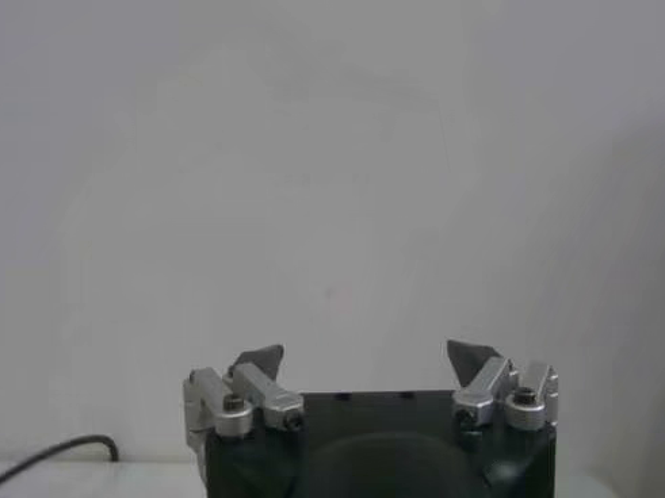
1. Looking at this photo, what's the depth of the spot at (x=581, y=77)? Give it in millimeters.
Around 388 mm.
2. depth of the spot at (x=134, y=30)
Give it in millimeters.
Maybe 392 mm.
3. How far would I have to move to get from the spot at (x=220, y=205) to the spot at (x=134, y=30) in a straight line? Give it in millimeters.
I'd say 164 mm.
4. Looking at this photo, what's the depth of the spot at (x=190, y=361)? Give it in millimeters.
I'd estimate 431 mm.
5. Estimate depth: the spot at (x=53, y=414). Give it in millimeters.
That's 443 mm.
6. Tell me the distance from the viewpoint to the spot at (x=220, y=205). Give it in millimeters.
The camera is 410 mm from the spot at (x=220, y=205).
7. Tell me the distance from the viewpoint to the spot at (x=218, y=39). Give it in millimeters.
Looks like 390 mm.
